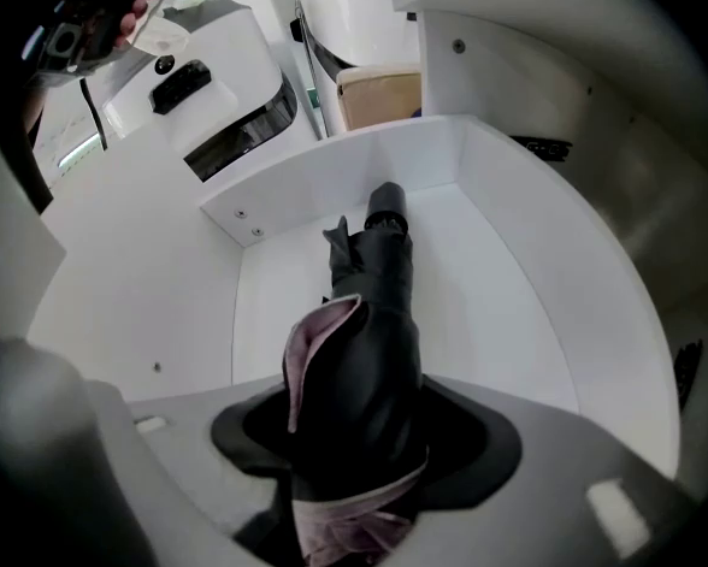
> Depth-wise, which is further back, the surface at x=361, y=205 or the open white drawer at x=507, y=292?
the surface at x=361, y=205
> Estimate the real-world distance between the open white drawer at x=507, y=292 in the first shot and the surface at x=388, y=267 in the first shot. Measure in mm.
102 mm
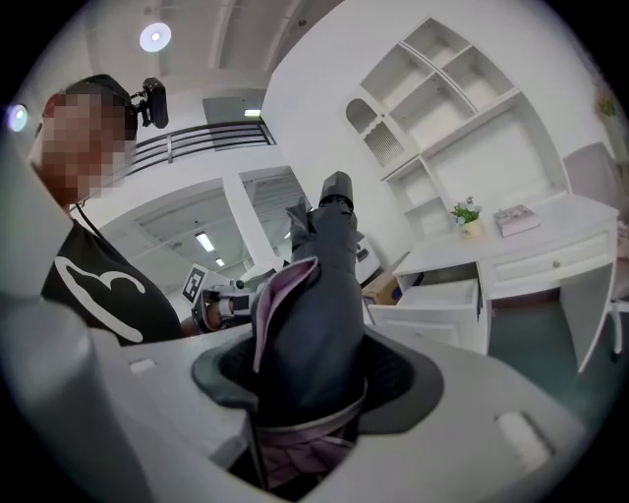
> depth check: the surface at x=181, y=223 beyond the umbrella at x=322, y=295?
yes
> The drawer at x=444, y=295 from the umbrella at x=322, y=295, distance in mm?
755 mm
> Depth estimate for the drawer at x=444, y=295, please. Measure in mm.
533 mm
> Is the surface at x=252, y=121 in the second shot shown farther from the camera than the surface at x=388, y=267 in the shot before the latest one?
yes
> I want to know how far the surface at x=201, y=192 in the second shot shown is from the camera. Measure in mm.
1556 mm
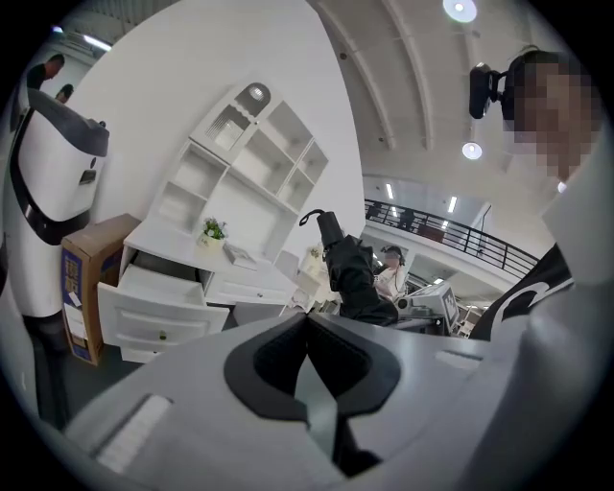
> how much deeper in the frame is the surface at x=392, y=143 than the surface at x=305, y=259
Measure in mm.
2638 mm
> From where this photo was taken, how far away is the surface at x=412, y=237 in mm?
4276 mm
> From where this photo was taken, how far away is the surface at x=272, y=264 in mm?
1322 mm
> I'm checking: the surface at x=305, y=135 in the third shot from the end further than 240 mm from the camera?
yes
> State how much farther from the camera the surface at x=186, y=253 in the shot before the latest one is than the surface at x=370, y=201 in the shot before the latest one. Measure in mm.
1938 mm
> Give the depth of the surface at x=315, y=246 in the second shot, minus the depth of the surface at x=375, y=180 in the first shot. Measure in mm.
-70 mm
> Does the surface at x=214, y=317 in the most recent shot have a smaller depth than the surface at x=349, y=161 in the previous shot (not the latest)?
yes
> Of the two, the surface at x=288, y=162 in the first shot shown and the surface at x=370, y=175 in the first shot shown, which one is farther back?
the surface at x=370, y=175 in the first shot shown
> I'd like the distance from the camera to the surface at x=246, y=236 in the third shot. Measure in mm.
1292 mm
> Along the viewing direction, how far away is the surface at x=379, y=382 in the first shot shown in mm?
77 mm
